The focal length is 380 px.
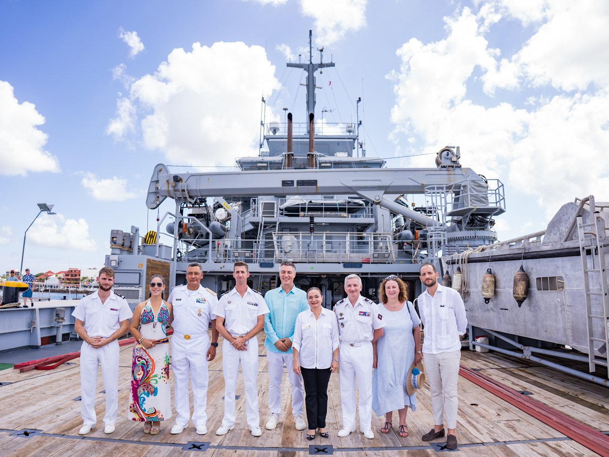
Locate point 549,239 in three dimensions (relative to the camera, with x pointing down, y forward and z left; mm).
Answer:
(198, 6789, -4383)

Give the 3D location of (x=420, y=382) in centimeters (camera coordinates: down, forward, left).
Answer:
(151, 376, -114)

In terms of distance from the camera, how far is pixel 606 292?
186 inches

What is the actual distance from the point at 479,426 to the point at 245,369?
2.58 meters

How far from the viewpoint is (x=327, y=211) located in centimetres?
1891

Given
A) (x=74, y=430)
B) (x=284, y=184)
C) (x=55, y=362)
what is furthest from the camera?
(x=284, y=184)

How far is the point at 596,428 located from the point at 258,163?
20.9 m

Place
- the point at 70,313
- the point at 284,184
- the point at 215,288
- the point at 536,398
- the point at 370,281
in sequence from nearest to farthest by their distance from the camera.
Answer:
the point at 536,398, the point at 70,313, the point at 284,184, the point at 215,288, the point at 370,281

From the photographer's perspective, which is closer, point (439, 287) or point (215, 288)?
point (439, 287)

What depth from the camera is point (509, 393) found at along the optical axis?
5233 mm

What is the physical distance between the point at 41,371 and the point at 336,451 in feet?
19.4

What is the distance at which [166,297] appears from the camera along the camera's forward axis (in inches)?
575

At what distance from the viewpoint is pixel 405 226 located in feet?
67.7

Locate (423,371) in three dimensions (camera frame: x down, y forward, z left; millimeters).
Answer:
(1441, 3849, -1197)

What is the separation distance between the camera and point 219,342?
10.2 m

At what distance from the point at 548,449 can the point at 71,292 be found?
40.7m

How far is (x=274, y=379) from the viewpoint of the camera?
408 centimetres

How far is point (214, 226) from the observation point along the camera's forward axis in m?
19.2

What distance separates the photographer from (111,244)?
12.3m

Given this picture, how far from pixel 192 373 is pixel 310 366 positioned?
122cm

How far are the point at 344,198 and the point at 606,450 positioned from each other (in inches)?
679

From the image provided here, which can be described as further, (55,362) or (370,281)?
(370,281)

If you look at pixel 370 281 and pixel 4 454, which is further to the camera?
pixel 370 281
